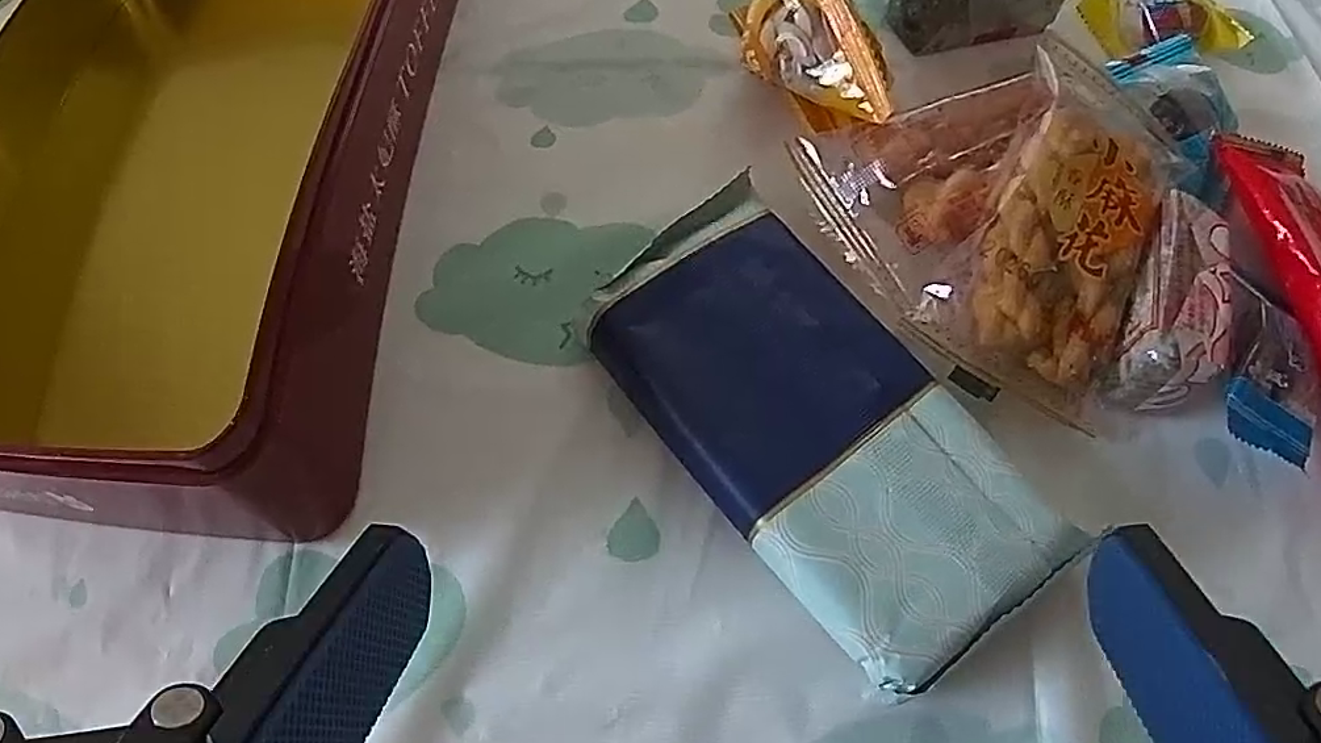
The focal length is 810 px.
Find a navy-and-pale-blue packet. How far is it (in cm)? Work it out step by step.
Position in the image: (856, 474)
Edges: (729, 519), (911, 356)
Span in the image = sqrt((911 - 729)**2 + (519 - 356)**2) = 244 px
Real span ~ 5.4 cm
Depth = focal length * real span / span in the image = 810 * 5.4 / 244 = 17.9 cm
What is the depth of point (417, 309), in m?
0.196
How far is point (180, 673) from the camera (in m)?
0.141
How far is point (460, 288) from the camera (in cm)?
20.0
